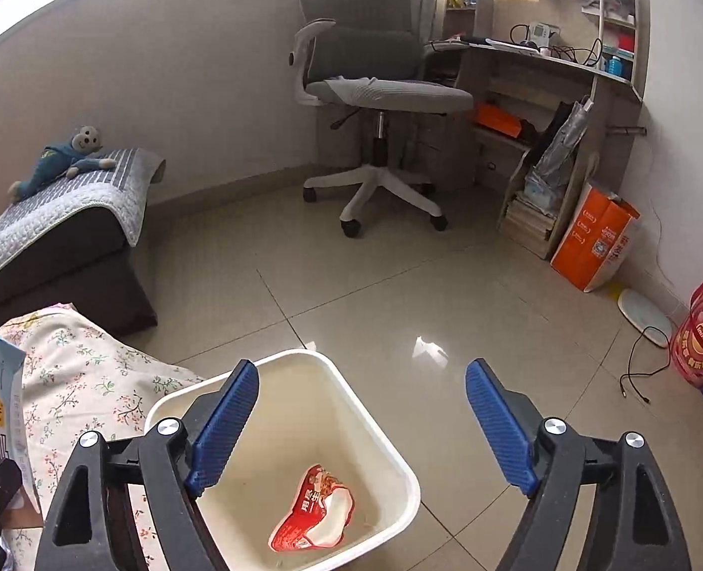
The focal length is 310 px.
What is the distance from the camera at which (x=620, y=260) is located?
2.442 ft

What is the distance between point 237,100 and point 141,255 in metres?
0.712

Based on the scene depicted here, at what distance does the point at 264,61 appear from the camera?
0.939 meters

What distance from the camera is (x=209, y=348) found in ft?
2.126

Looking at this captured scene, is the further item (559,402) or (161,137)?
(161,137)

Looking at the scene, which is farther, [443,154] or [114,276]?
[443,154]

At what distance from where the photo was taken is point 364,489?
370 mm

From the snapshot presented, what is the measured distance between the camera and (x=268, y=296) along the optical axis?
0.786m

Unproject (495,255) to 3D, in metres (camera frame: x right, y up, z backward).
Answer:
(0.484, 0.101, -0.965)

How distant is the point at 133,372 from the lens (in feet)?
1.022

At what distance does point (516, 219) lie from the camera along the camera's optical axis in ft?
3.328

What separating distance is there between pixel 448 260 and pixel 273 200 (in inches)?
29.06

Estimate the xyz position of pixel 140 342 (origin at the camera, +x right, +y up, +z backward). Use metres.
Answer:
(-0.532, -0.144, -0.639)

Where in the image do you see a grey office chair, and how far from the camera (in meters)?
(374, 87), 0.675 meters

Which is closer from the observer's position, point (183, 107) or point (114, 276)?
point (114, 276)

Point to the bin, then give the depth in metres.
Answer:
(389, 452), 0.245 metres

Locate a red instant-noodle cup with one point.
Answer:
(316, 511)

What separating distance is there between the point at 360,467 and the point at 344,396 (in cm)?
12.9

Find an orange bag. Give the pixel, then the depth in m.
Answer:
[595, 243], 0.747 m

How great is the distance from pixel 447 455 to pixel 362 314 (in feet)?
1.269

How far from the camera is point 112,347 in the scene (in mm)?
353
